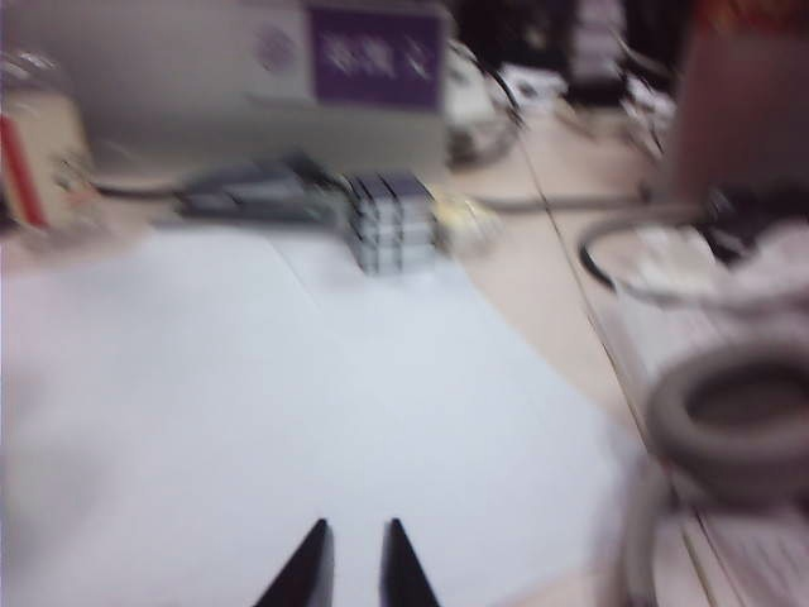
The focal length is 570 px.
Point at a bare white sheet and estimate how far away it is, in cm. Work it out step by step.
Location: (253, 417)
Edge pixels: (10, 416), (606, 416)
Size in the image = 606 - 10 = 596 px
True size ~ 32.3 cm
Depth = focal length * true size / size in the image = 570 * 32.3 / 596 = 30.9 cm
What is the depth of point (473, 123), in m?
0.658
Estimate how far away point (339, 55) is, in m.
0.515
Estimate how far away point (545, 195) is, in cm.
61.1
